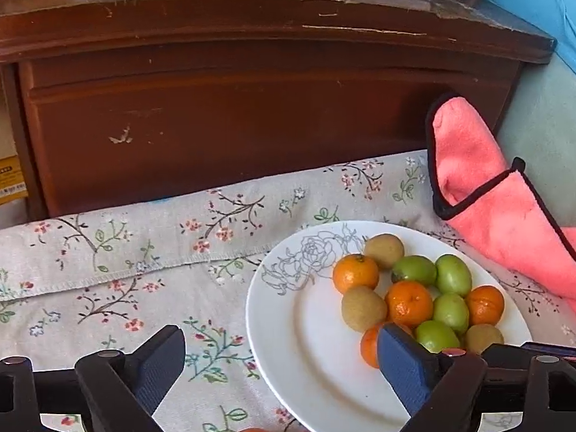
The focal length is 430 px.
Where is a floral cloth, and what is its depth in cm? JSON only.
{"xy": [53, 292], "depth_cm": 25.9}
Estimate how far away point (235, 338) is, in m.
0.256
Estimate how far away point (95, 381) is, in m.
0.085
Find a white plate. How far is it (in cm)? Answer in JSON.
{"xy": [306, 352], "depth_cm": 24.9}
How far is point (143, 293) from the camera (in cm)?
27.4
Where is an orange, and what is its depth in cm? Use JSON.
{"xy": [354, 269], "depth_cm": 27.9}
